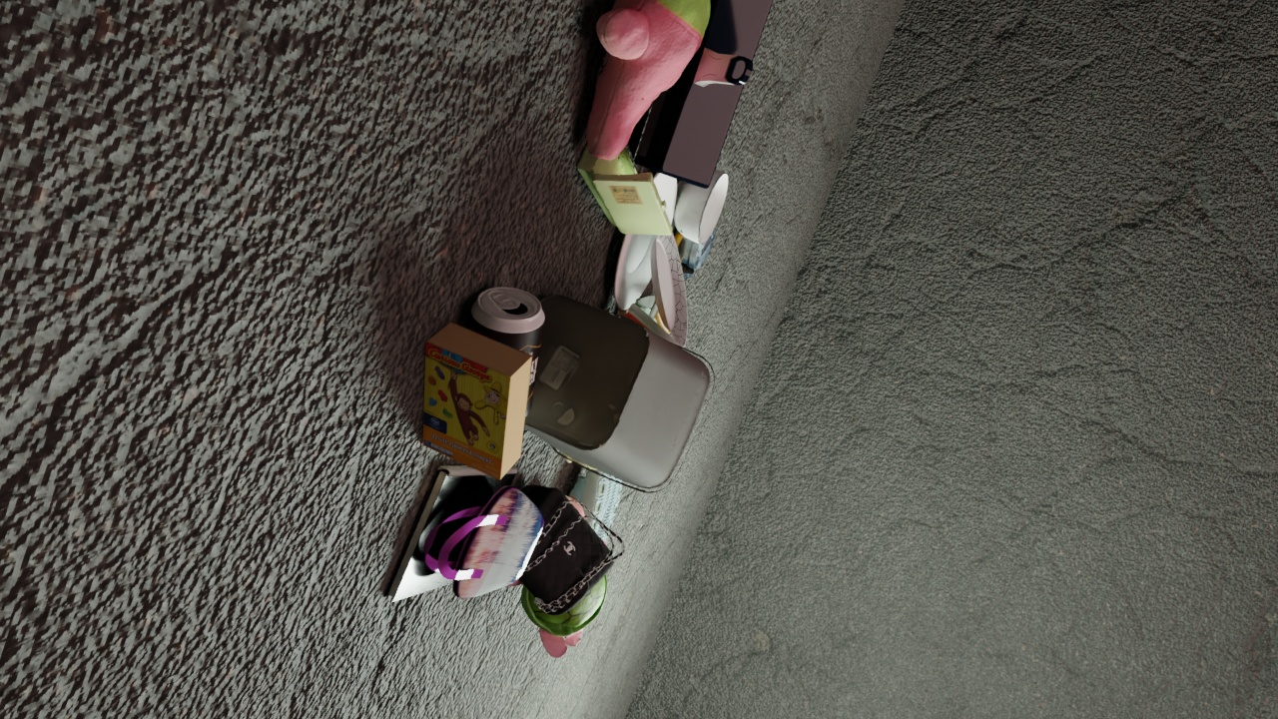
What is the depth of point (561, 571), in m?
1.29
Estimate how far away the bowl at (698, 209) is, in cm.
139.4
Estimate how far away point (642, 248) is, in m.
1.28
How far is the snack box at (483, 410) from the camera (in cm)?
86.8
